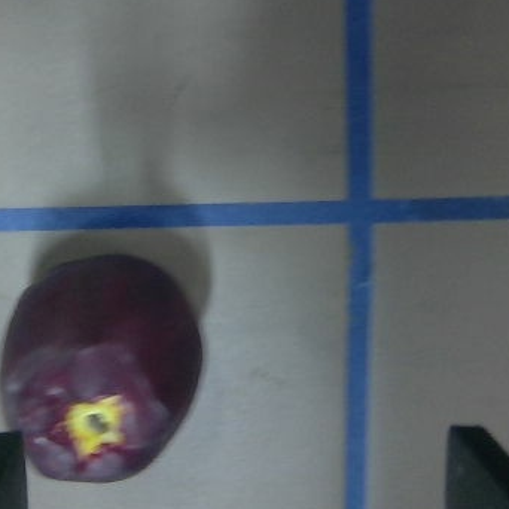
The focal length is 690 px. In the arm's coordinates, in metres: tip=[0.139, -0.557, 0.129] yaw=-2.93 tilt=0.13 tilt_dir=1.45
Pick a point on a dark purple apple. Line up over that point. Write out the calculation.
Dark purple apple: pixel (100, 372)
Spot straight below the gripper: (222, 266)
Offset right in the picture: about -0.041 m
Offset up in the picture: about -0.014 m
Picture right, in the arm's axes = (cos(yaw), sin(yaw)) = (cos(-2.93), sin(-2.93)) = (-0.978, -0.210)
Picture up, in the arm's axes = (-sin(yaw), cos(yaw)) = (0.210, -0.978)
Move = offset right * picture right + offset up * picture up = -0.041 * (-0.978, -0.210) + (-0.014) * (0.210, -0.978) = (0.037, 0.022) m
Goal = tip + move = (0.139, -0.557) + (0.037, 0.022) = (0.176, -0.535) m
Length of the move = sqrt(0.037^2 + 0.022^2) = 0.043 m
Lined up before moving (within 0.02 m)? 0.043 >= 0.02, so no
